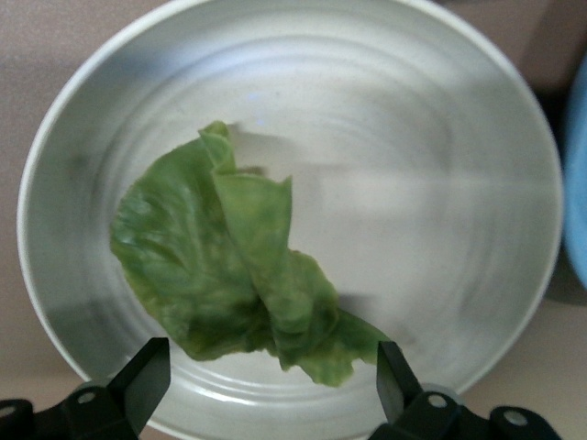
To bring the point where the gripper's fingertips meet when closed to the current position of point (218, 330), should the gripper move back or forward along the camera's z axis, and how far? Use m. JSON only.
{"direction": "back", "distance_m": 0.020}

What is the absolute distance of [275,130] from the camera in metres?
0.13

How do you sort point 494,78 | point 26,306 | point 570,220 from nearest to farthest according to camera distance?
point 494,78, point 570,220, point 26,306

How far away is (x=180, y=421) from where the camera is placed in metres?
0.16

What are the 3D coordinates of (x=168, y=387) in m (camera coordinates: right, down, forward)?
(-0.055, 0.070, 0.151)

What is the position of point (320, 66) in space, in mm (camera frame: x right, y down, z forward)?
(8, -54, 120)

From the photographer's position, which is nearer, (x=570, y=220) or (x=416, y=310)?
(x=570, y=220)

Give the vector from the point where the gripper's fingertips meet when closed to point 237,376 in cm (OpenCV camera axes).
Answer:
(-1.8, 1.1, 0.5)

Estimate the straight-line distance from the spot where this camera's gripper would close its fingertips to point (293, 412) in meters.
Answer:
0.03

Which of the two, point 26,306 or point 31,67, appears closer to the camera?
point 31,67

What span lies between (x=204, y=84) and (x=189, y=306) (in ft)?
0.28

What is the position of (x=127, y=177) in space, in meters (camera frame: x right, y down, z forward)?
(-0.063, -0.017, 0.131)

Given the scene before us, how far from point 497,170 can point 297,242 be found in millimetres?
83

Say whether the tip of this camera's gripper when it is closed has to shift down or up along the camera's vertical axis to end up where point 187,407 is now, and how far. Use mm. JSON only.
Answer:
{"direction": "down", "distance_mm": 22}

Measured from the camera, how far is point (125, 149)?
0.12 meters

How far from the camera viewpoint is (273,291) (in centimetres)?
12.1

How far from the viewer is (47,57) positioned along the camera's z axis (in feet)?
0.39

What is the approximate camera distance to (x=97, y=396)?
0.344ft

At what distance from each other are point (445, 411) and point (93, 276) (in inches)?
5.21

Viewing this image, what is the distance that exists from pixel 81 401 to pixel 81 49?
11.2 centimetres

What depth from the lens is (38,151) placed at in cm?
10.5

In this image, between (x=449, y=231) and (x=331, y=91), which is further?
(x=449, y=231)

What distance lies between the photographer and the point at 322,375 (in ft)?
0.51

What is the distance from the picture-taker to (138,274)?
14.0cm

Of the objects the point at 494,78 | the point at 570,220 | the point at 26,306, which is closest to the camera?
the point at 494,78

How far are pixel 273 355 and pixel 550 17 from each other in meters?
0.17
